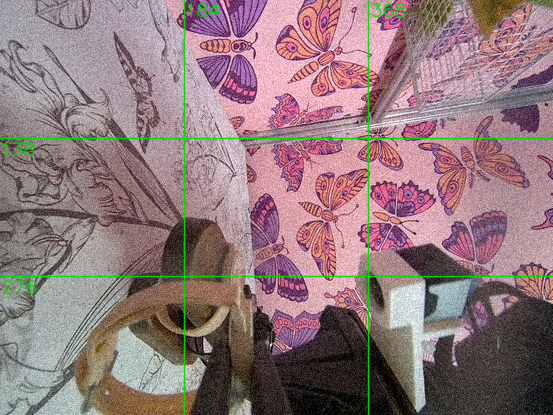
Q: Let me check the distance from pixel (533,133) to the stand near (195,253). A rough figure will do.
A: 100 centimetres
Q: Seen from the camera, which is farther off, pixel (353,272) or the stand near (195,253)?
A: pixel (353,272)
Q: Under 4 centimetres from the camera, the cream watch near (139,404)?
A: no
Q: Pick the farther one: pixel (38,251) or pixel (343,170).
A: pixel (343,170)
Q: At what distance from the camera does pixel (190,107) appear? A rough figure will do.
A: 38 centimetres
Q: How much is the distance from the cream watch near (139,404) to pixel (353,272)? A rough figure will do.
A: 77 centimetres
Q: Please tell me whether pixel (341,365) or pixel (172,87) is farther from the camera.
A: pixel (172,87)
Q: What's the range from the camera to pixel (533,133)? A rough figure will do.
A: 81 centimetres
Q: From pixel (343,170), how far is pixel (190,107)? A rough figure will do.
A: 57 centimetres
